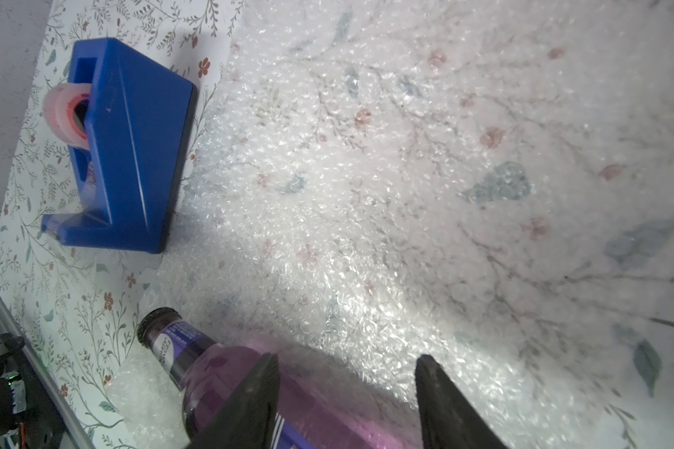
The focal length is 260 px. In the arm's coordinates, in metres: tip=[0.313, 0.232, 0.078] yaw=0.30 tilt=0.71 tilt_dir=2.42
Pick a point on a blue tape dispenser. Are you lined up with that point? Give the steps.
Blue tape dispenser: pixel (129, 146)
Where the gripper would land if lowered vertically: (392, 329)
Error right in the picture ~ -0.196 m
Error up in the picture ~ 0.119 m
Picture right, in the arm's axes = (cos(yaw), sin(yaw)) = (cos(0.30), sin(0.30)) = (0.955, 0.296)
Picture up, in the arm's axes = (-sin(yaw), cos(yaw)) = (-0.296, 0.955)
Move = error right * picture right + error up * picture up = -0.196 * (0.955, 0.296) + 0.119 * (-0.296, 0.955) = (-0.222, 0.056) m
New position = tip + move = (0.313, 0.232) + (-0.222, 0.056) = (0.091, 0.288) m
Length of the move = sqrt((-0.222)**2 + 0.056**2) = 0.229 m
Lined up (within 0.02 m)? 0.229 >= 0.02, so no
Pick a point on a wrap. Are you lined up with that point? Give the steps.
Wrap: pixel (379, 199)
Where the gripper would land if lowered vertically: (392, 329)
Error right in the picture ~ -0.007 m
Error up in the picture ~ 0.073 m
Picture right, in the arm's axes = (cos(yaw), sin(yaw)) = (cos(0.30), sin(0.30)) = (0.955, 0.296)
Picture up, in the arm's axes = (-sin(yaw), cos(yaw)) = (-0.296, 0.955)
Move = error right * picture right + error up * picture up = -0.007 * (0.955, 0.296) + 0.073 * (-0.296, 0.955) = (-0.028, 0.068) m
New position = tip + move = (0.313, 0.232) + (-0.028, 0.068) = (0.285, 0.300) m
Length of the move = sqrt((-0.028)**2 + 0.068**2) = 0.074 m
Lined up (within 0.02 m)? 0.074 >= 0.02, so no
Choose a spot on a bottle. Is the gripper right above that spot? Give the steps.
Bottle: pixel (217, 366)
Where the gripper would land if lowered vertically: (392, 329)
Error right in the picture ~ -0.094 m
Error up in the picture ~ -0.021 m
Picture right, in the arm's axes = (cos(yaw), sin(yaw)) = (cos(0.30), sin(0.30)) = (0.955, 0.296)
Picture up, in the arm's axes = (-sin(yaw), cos(yaw)) = (-0.296, 0.955)
Move = error right * picture right + error up * picture up = -0.094 * (0.955, 0.296) + (-0.021) * (-0.296, 0.955) = (-0.084, -0.048) m
New position = tip + move = (0.313, 0.232) + (-0.084, -0.048) = (0.229, 0.184) m
Length of the move = sqrt((-0.084)**2 + (-0.048)**2) = 0.097 m
Lined up (within 0.02 m)? 0.097 >= 0.02, so no
